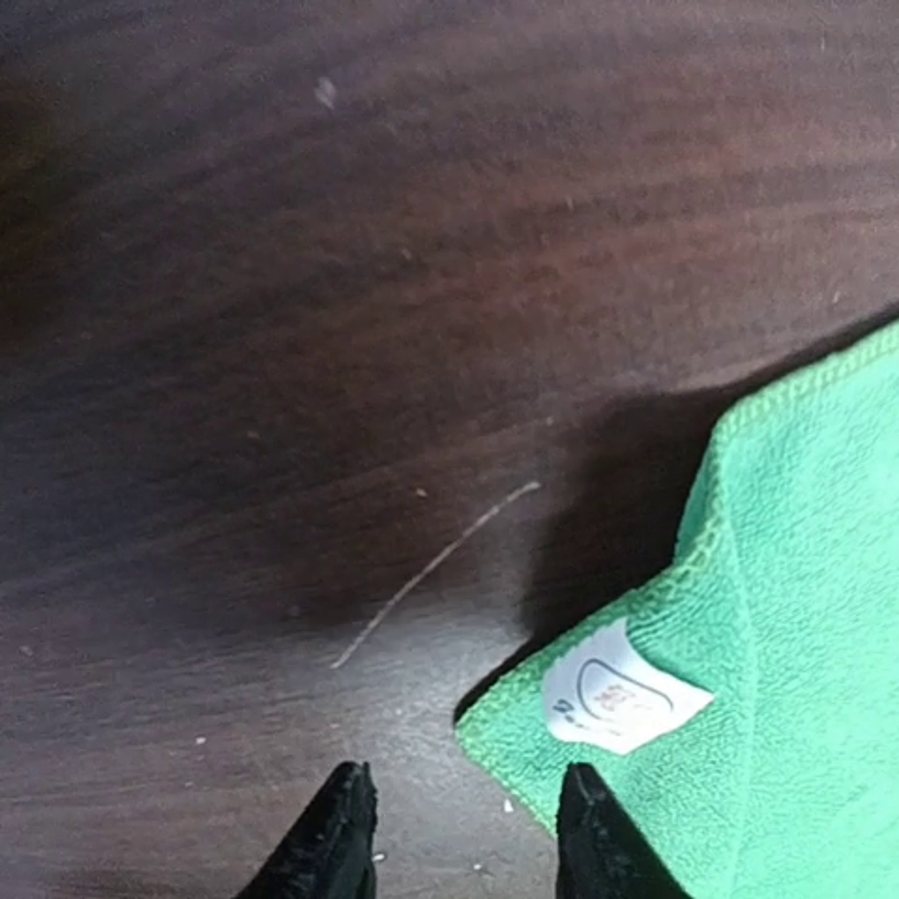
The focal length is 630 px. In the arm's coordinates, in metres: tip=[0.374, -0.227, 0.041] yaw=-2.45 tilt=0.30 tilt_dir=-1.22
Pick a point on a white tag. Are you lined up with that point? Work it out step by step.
White tag: pixel (605, 697)
Spot straight below the gripper: (448, 700)
Offset right in the picture: about 0.028 m
Offset up in the picture: about 0.008 m
Picture right, in the arm's axes = (cos(yaw), sin(yaw)) = (cos(-2.45), sin(-2.45)) = (-0.770, -0.638)
Picture up, in the arm's axes = (-sin(yaw), cos(yaw)) = (0.638, -0.770)
Move = offset right * picture right + offset up * picture up = 0.028 * (-0.770, -0.638) + 0.008 * (0.638, -0.770) = (-0.016, -0.024) m
Goal = tip + move = (0.374, -0.227) + (-0.016, -0.024) = (0.358, -0.251) m
Length of the move = sqrt((-0.016)^2 + (-0.024)^2) = 0.029 m
Lined up (within 0.02 m)? 0.029 >= 0.02, so no
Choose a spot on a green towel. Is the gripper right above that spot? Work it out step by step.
Green towel: pixel (847, 594)
Spot straight below the gripper: (448, 700)
Offset right in the picture: about 0.095 m
Offset up in the picture: about 0.017 m
Picture right, in the arm's axes = (cos(yaw), sin(yaw)) = (cos(-2.45), sin(-2.45)) = (-0.770, -0.638)
Picture up, in the arm's axes = (-sin(yaw), cos(yaw)) = (0.638, -0.770)
Move = offset right * picture right + offset up * picture up = 0.095 * (-0.770, -0.638) + 0.017 * (0.638, -0.770) = (-0.062, -0.074) m
Goal = tip + move = (0.374, -0.227) + (-0.062, -0.074) = (0.312, -0.301) m
Length of the move = sqrt((-0.062)^2 + (-0.074)^2) = 0.097 m
Lined up (within 0.02 m)? 0.097 >= 0.02, so no
